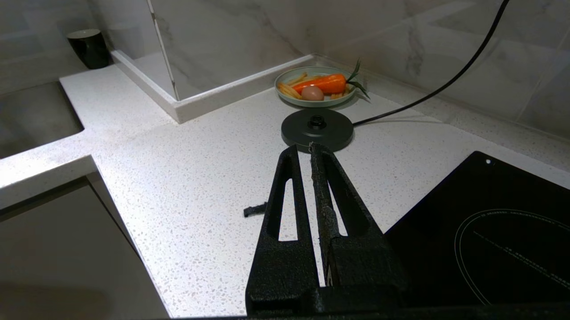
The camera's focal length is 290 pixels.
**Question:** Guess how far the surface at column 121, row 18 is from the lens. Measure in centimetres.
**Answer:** 63.6 cm

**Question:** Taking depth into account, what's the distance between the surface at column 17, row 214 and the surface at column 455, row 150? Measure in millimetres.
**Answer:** 768 mm

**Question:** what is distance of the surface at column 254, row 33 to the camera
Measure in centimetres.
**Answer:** 62.8 cm

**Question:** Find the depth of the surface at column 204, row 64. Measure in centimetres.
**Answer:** 58.4 cm

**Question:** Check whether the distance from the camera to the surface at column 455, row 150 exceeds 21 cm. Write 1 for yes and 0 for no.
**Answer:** 1

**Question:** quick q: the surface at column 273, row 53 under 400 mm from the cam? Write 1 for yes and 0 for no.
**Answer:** 0

